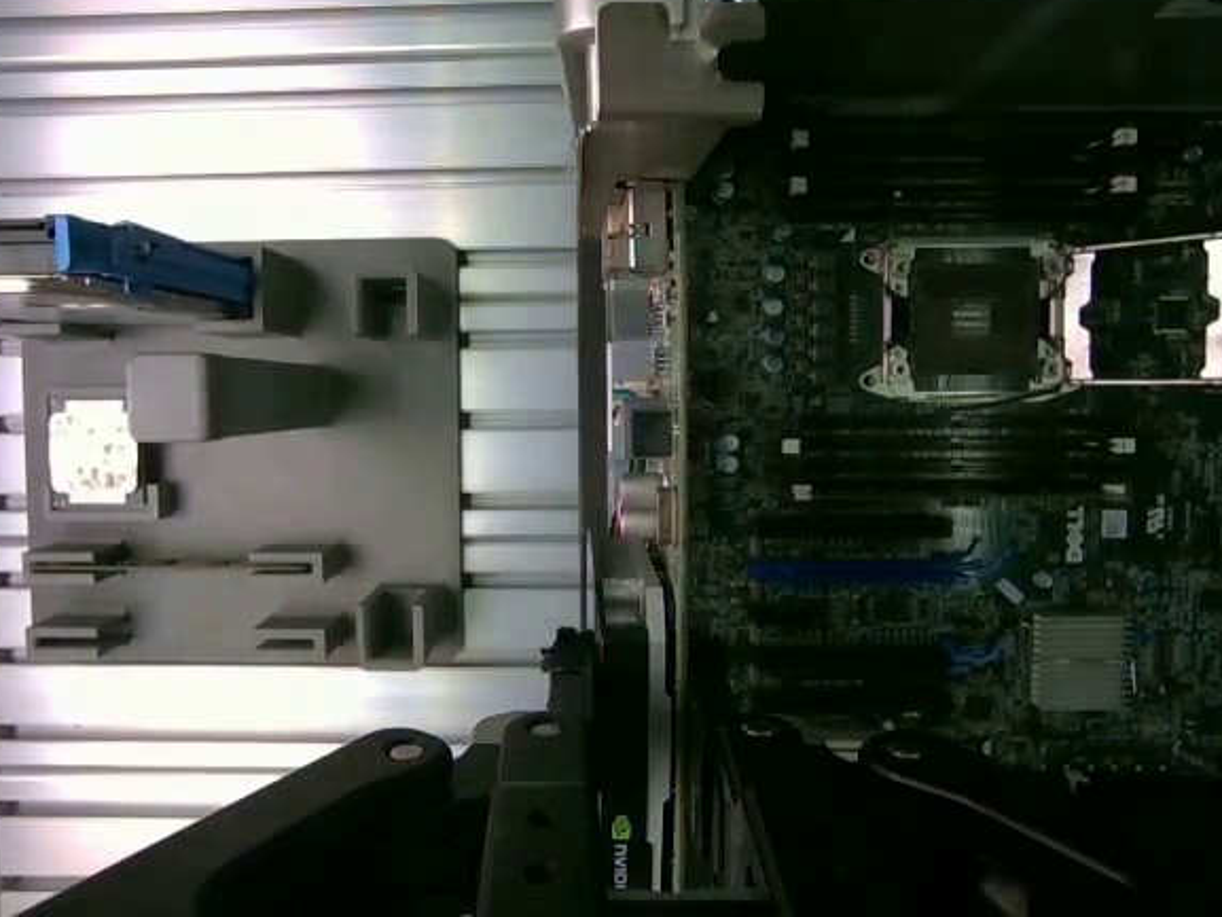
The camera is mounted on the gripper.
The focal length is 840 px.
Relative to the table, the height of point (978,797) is 0.314m.
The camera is 0.405m above the table.
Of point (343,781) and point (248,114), point (343,781) is higher.
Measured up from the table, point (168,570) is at 0.025m.
